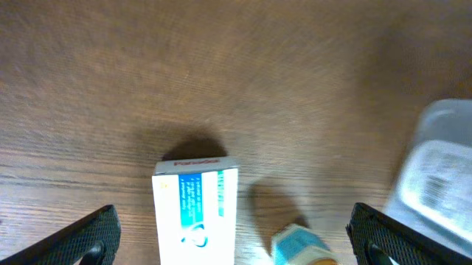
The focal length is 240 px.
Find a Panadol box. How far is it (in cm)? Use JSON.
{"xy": [194, 182], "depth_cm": 14.4}
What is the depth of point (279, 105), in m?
0.177
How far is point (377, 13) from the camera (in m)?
0.180
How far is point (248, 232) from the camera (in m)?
0.195
